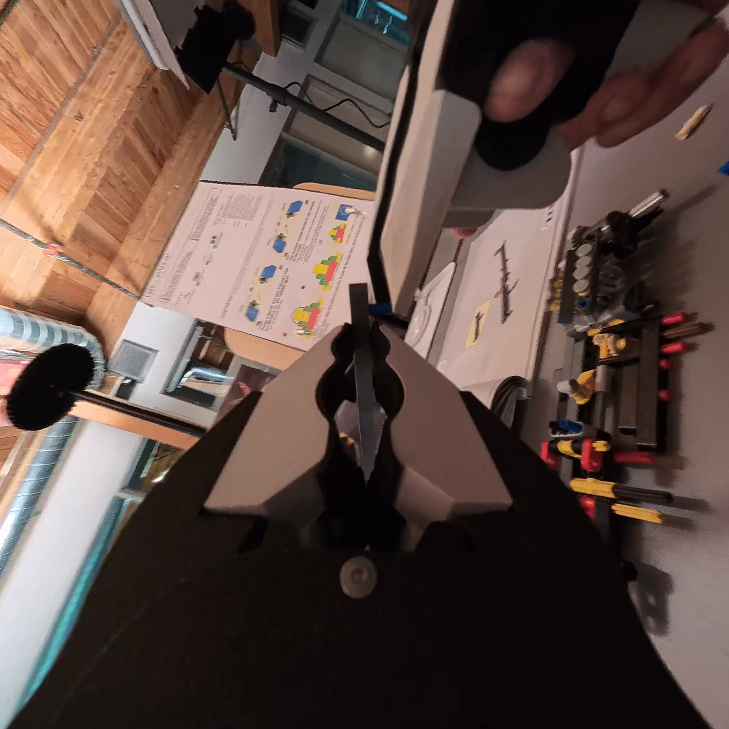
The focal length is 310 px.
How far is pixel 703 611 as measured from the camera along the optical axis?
11.0cm

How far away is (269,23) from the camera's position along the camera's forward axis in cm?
376.5

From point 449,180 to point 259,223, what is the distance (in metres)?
0.564

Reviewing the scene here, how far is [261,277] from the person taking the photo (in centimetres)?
54.0

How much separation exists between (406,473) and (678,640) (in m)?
0.139

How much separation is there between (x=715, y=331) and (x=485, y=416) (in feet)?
0.447

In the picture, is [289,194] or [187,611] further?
[289,194]

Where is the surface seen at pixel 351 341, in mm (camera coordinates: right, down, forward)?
(-6, -10, 131)

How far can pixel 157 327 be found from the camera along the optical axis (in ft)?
11.927

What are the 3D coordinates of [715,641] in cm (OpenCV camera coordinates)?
(12.1, 9.5, 10.5)

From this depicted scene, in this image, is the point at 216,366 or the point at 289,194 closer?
the point at 289,194

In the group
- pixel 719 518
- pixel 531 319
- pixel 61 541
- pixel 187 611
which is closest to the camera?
pixel 187 611

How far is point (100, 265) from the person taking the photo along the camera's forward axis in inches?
131.97

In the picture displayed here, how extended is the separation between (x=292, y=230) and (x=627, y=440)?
546 millimetres

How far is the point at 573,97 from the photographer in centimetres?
9.2

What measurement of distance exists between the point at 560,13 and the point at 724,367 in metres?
0.147

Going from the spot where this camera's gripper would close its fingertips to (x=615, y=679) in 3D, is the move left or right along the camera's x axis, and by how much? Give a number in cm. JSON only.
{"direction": "right", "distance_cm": 3.3}

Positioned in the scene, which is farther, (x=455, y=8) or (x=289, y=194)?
(x=289, y=194)

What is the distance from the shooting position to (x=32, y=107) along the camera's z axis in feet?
7.336

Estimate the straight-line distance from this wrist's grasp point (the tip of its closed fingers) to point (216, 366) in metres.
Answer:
4.513

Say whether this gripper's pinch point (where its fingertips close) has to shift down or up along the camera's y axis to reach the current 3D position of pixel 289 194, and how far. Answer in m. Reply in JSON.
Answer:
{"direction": "up", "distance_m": 0.299}

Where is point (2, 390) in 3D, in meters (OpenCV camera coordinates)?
(-2.582, 0.183, 2.184)

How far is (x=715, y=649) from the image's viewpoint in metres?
0.105

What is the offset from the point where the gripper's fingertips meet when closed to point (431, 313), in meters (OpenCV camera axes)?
(0.122, -0.079, 0.407)

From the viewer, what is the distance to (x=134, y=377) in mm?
3513

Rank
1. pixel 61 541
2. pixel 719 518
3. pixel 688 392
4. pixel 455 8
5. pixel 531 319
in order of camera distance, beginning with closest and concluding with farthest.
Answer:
pixel 455 8 < pixel 719 518 < pixel 688 392 < pixel 531 319 < pixel 61 541

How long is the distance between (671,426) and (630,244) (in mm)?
105
